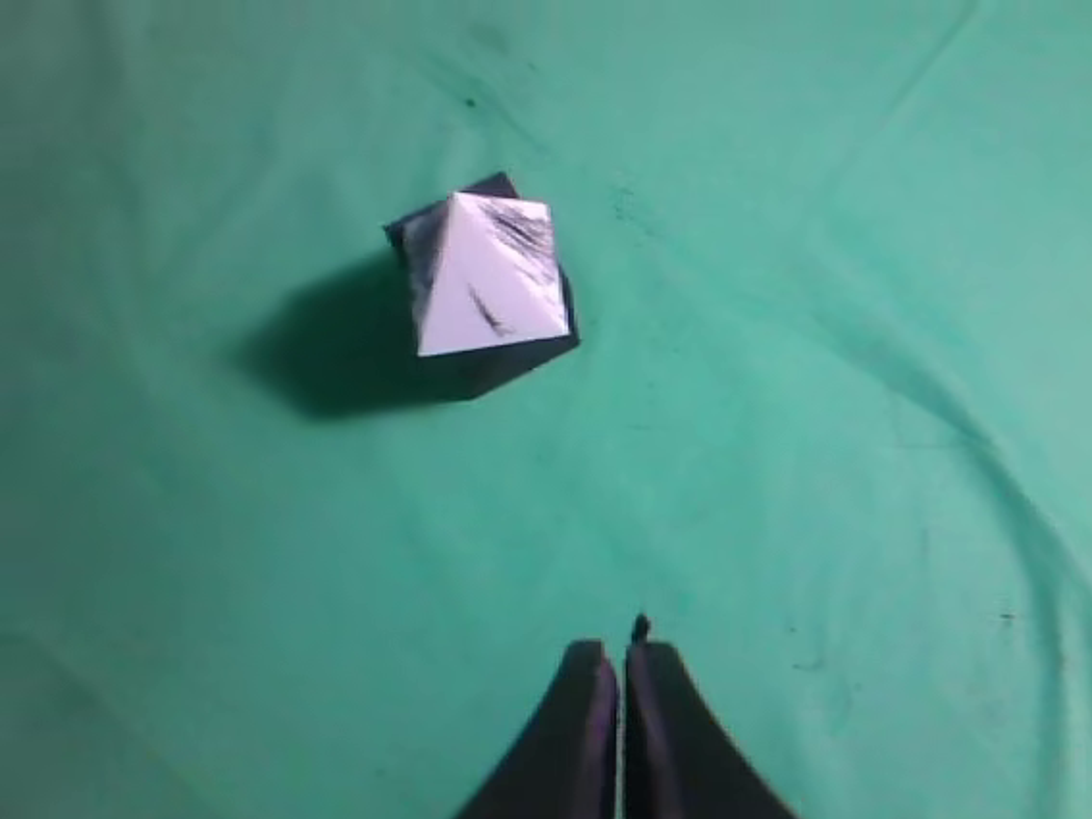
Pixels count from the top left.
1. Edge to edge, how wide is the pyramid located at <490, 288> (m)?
About 0.060 metres, judging by the image.
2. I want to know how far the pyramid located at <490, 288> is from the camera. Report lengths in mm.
Roughly 364 millimetres.
